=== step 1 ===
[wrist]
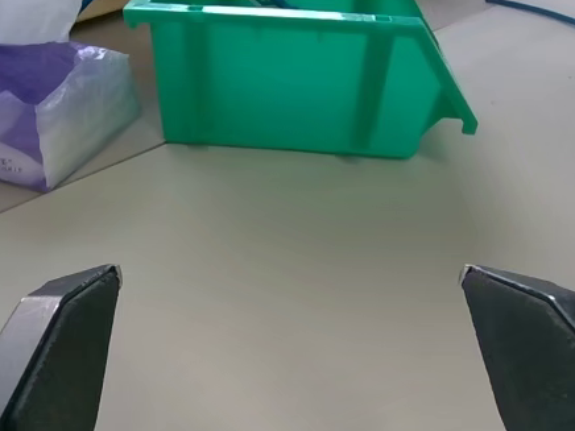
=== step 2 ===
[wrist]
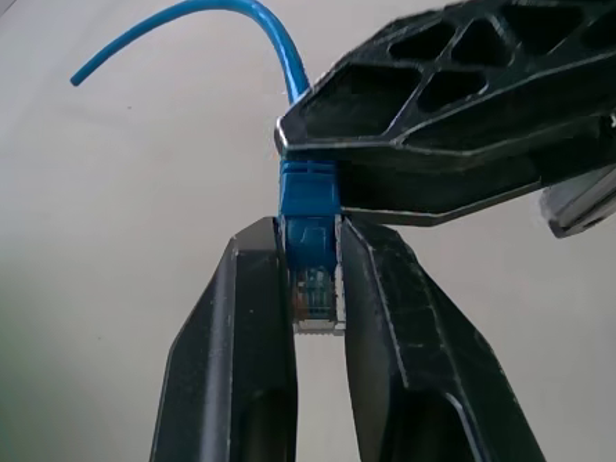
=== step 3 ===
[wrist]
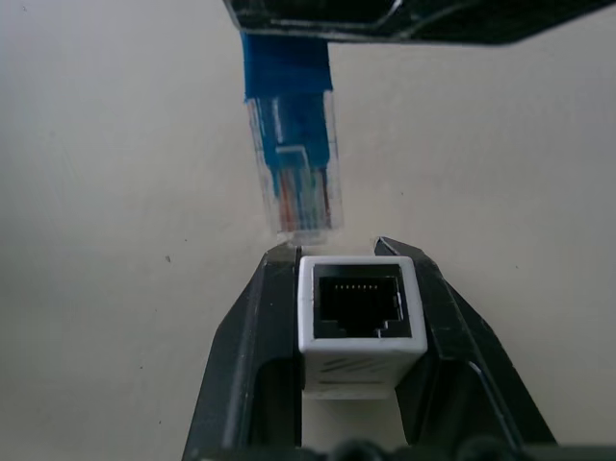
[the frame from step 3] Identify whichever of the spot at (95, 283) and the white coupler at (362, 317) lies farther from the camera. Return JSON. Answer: {"result": "spot at (95, 283)"}
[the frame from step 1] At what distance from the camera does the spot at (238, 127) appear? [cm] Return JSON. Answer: {"result_cm": 28.8}
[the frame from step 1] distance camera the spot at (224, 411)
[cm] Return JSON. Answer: {"result_cm": 16.8}
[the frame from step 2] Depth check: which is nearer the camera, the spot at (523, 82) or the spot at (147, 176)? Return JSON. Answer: {"result": "spot at (523, 82)"}
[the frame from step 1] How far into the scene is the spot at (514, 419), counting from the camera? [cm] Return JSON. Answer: {"result_cm": 8.6}
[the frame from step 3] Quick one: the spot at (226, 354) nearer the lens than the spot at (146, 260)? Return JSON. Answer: {"result": true}
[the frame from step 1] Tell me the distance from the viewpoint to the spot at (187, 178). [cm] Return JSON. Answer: {"result_cm": 27.1}
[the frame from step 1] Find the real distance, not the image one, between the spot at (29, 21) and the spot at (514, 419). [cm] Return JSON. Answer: {"result_cm": 26.8}
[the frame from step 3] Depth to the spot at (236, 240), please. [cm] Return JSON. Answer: {"result_cm": 10.8}
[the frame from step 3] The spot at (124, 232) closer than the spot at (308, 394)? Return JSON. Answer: {"result": false}
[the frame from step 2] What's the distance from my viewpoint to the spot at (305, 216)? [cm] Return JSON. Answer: {"result_cm": 9.2}
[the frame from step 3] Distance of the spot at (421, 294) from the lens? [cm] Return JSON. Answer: {"result_cm": 7.3}
